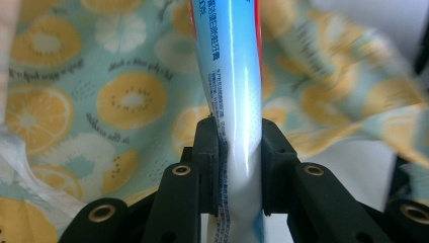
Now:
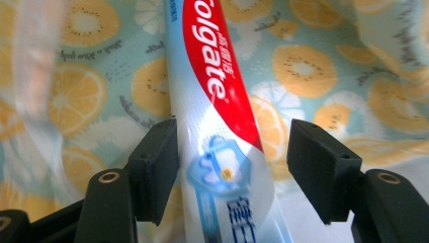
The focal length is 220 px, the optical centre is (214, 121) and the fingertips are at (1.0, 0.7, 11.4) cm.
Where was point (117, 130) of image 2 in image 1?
[87, 145]
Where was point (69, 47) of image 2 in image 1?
[32, 67]
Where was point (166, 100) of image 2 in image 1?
[129, 115]
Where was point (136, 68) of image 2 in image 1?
[100, 86]
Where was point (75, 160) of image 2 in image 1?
[47, 176]
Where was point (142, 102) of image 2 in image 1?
[107, 118]
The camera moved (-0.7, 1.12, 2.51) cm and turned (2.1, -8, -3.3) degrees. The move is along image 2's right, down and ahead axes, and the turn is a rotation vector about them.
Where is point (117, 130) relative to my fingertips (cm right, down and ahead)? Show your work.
In image 1: (87, 145)
Lens distortion: small
Corrected for the turn = (87, 145) rotated by (-2.1, 8, 3.3) degrees = (123, 145)
Parallax in y = 145 − 130 = 15 px
Pixels from centre = 145 − 121 = 24 px
Depth = (focal length × move down − pixels from centre × move ahead) ÷ parallax = (220 × 1.12 − 24 × 2.51) ÷ 15 = (246.4 − 60.24) ÷ 15 = 186.16 ÷ 15 = 12.4 cm
Right of the camera = (x − centre x) × depth ÷ focal length = (117 − 214) × 12.4 ÷ 220 = -5.5 cm
Down from the camera = (y − centre y) × depth ÷ focal length = (130 − 121) × 12.4 ÷ 220 = 0.5 cm
Offset = (right, down, depth) − fingertips = (-5.5, 0.5, 12.4) − (1.0, 0.7, 11.4) = (-6.5, -0.2, 1.0) cm
Between the fingers? no
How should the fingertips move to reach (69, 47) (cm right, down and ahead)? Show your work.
In image 1: (32, 67)
Lens distortion: small
Corrected for the turn = (32, 67) rotated by (-2.1, 8, 3.3) degrees = (83, 72)
Parallax in y = 72 − 47 = 25 px
Pixels from centre = 72 − 121 = -49 px
Depth = (focal length × move down − pixels from centre × move ahead) ÷ parallax = (220 × 1.12 − (-49) × 2.51) ÷ 25 = (246.4 − (-122.99)) ÷ 25 = 369.39 ÷ 25 = 14.8 cm
Right of the camera ≈ -9.9 cm
Down from the camera ≈ -5.1 cm
Offset = (right, down, depth) − fingertips = (-9.9, -5.1, 14.8) − (1.0, 0.7, 11.4) = (-10.9, -5.8, 3.4) cm
Between the fingers? no
